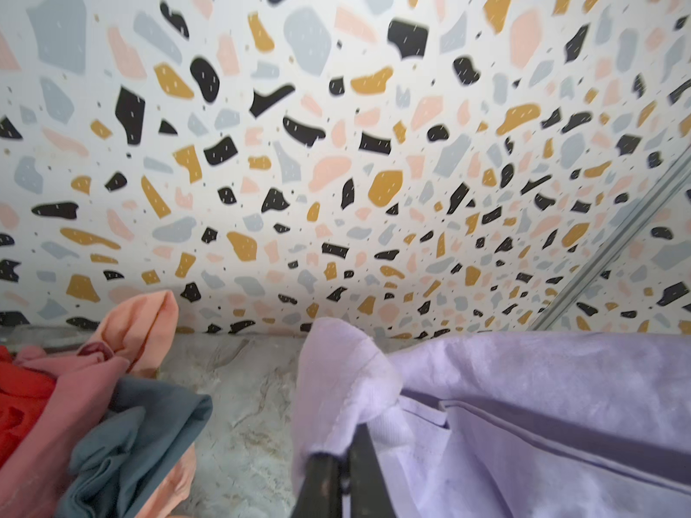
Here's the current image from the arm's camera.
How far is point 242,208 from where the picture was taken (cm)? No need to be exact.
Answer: 45 centimeters
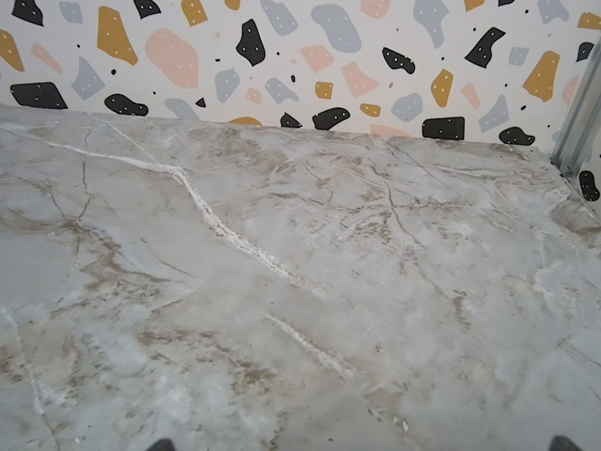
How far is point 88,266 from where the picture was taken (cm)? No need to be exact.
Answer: 28 centimeters
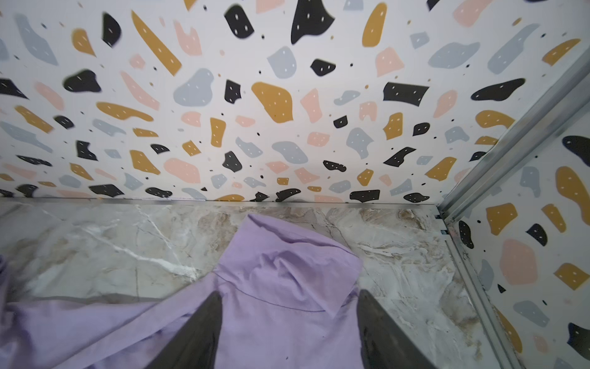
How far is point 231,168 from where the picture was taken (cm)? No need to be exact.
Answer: 35 centimeters
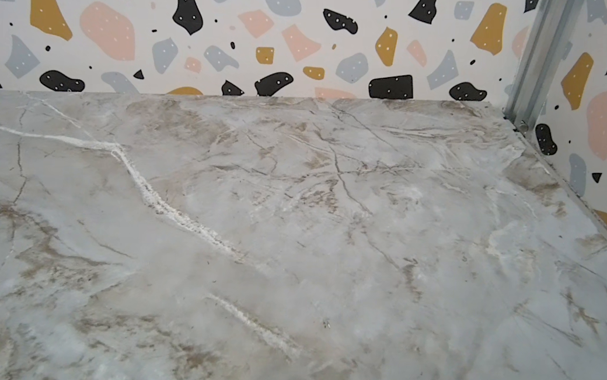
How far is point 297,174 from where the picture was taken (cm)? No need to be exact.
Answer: 35 centimeters
